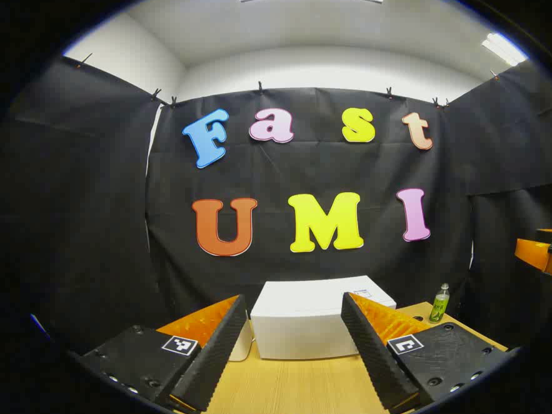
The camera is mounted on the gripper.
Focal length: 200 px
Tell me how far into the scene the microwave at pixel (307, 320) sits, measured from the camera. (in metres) 0.42m
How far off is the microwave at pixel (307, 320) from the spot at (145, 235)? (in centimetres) 81cm
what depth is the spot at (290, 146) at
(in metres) 0.91m
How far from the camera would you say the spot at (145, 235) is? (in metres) 0.80m
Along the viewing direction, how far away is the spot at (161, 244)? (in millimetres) 818mm
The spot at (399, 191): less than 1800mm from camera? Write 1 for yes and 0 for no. 1
